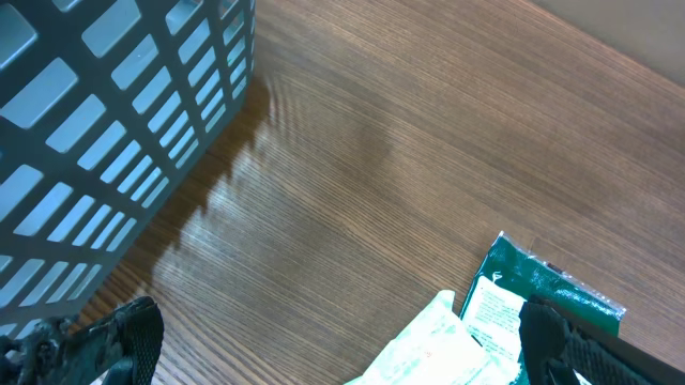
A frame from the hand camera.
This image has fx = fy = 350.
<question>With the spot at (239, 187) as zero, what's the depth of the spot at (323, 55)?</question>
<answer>Depth-wise, the spot at (323, 55) exceeds the spot at (239, 187) by 5.7 cm.</answer>
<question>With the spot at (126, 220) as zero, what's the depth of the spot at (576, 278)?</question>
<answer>Depth-wise, the spot at (576, 278) exceeds the spot at (126, 220) by 8.7 cm.</answer>
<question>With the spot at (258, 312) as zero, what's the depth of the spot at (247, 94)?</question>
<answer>Depth-wise, the spot at (247, 94) exceeds the spot at (258, 312) by 6.1 cm.</answer>
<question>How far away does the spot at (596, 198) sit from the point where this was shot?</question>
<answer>The estimated depth of the spot at (596, 198) from the camera is 35.9 cm.</answer>
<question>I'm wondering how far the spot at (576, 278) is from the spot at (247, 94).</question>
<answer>Measured in 3D, the distance from the spot at (247, 94) to the spot at (576, 278) is 36.6 cm.</answer>
